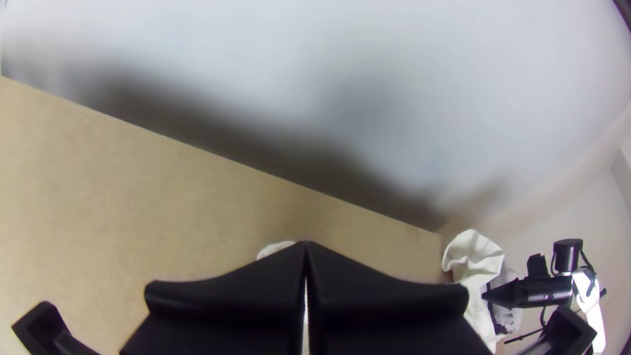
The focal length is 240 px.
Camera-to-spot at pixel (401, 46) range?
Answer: About 30.6 cm
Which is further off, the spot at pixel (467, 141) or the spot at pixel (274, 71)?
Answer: The spot at pixel (467, 141)
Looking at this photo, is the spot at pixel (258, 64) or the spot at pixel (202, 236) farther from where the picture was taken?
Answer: The spot at pixel (258, 64)
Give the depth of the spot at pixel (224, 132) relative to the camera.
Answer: About 42.9 cm
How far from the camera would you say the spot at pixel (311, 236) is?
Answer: About 21.8 cm
